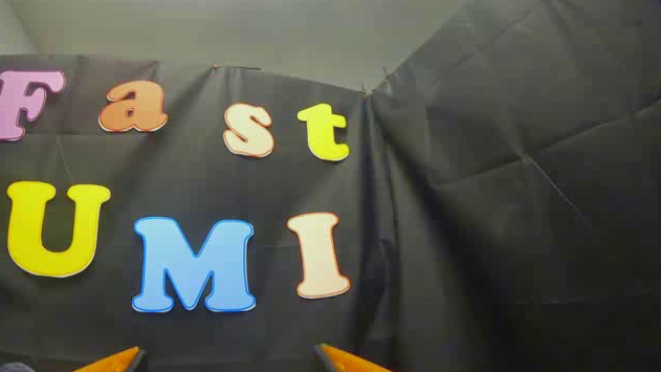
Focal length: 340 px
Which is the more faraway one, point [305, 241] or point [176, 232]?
point [305, 241]
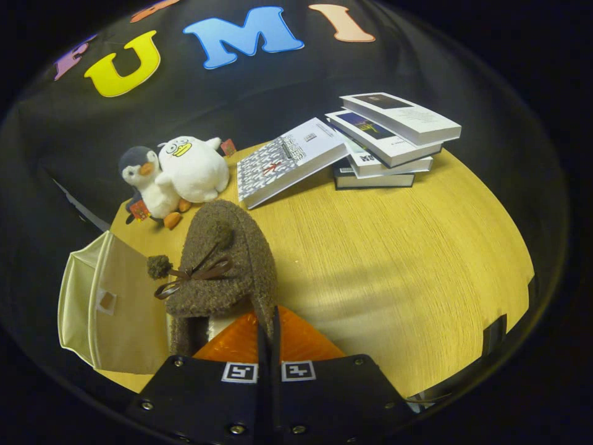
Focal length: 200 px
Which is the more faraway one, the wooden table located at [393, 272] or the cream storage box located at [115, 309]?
the wooden table
